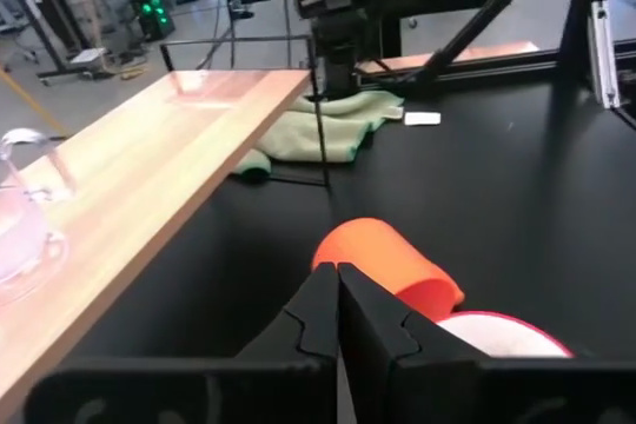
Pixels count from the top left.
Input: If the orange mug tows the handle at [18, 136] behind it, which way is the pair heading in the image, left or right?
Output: right
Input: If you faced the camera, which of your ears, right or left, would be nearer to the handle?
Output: right
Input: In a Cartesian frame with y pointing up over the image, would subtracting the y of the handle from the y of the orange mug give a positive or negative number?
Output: negative
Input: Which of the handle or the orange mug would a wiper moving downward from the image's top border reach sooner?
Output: the handle
